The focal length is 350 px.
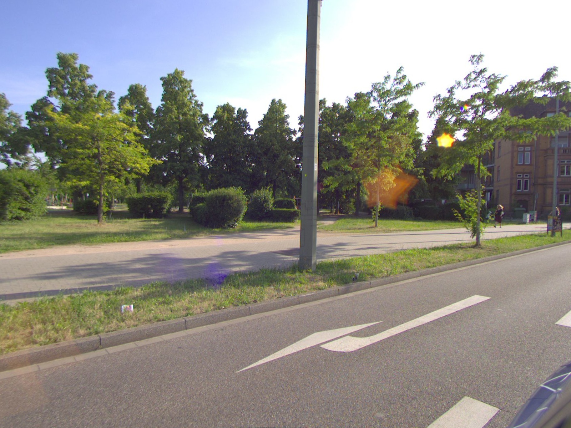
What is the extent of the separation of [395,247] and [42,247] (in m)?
11.0

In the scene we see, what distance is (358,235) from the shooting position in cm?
1580

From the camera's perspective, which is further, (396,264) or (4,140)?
(4,140)

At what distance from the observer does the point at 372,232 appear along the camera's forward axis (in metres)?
17.9

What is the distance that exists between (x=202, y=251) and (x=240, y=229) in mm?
8081

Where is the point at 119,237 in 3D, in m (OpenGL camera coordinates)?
(-5.75, -0.78, -11.95)

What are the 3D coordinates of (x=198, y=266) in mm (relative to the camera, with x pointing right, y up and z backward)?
(-1963, -1133, -7924)

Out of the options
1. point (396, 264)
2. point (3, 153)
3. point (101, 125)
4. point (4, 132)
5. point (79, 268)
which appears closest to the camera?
point (79, 268)

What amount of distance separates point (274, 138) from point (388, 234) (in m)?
21.2

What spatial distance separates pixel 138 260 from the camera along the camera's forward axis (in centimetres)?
814

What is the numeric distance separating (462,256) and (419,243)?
3.53 meters

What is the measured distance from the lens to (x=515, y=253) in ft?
42.7

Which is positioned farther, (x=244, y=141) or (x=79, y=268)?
(x=244, y=141)

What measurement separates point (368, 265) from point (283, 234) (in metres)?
7.57

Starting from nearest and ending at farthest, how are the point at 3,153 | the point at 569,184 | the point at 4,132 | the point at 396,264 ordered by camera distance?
1. the point at 396,264
2. the point at 4,132
3. the point at 3,153
4. the point at 569,184

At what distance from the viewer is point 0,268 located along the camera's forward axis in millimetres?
6821

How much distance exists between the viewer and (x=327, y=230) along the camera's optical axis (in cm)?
1873

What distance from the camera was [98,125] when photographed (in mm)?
16370

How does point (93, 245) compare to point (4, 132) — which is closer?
point (93, 245)

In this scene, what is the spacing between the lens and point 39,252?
887 centimetres

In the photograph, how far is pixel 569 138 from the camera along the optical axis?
163 feet

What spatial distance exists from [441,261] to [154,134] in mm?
30110

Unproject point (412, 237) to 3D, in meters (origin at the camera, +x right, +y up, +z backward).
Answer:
(5.72, -0.99, -16.32)
